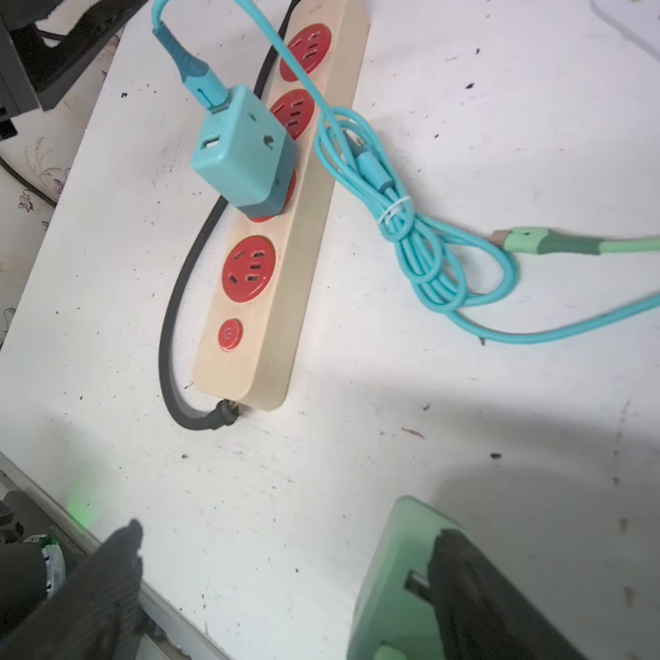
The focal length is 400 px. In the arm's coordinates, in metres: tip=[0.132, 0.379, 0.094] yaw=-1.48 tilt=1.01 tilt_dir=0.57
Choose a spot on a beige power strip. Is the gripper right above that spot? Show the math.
Beige power strip: at (248, 347)
Going straight down, the gripper lands at: (410, 529)
Offset right in the image ≈ -0.063 m
Offset up in the image ≈ 0.076 m
Image right, in the arm's axes = (cos(yaw), sin(yaw)) = (cos(-1.48), sin(-1.48)) = (0.091, -0.996)
Image up, in the arm's axes = (-sin(yaw), cos(yaw)) = (0.996, 0.091)
Move = offset right × image right + offset up × image up = -0.063 × (0.091, -0.996) + 0.076 × (0.996, 0.091) = (0.070, 0.070) m
New position = tip + move = (0.132, 0.379) + (0.070, 0.070) = (0.202, 0.449) m
Distance to move = √(0.070² + 0.070²) = 0.099 m
Lined up (within 0.02 m)? 0.099 ≥ 0.02, so no
